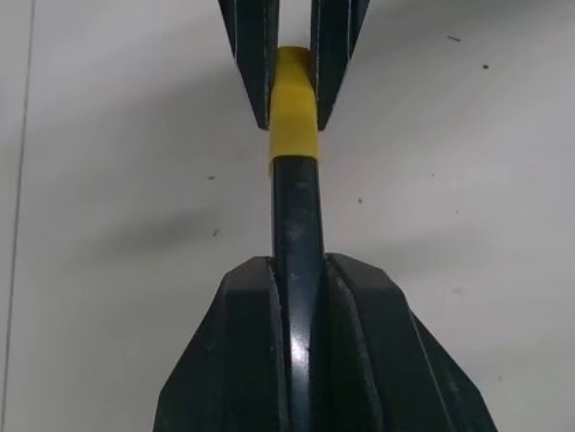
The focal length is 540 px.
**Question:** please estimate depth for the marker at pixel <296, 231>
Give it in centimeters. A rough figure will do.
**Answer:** Estimated at 10 cm.

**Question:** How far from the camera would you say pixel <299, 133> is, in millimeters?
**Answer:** Roughly 110 mm.

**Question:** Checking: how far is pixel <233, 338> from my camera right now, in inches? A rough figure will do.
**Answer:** That's 3 in.

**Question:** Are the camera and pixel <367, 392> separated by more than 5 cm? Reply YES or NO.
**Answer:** YES

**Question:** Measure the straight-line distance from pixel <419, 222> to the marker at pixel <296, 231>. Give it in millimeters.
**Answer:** Looks like 106 mm.

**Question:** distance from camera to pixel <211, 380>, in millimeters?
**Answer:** The camera is 66 mm from pixel <211, 380>.

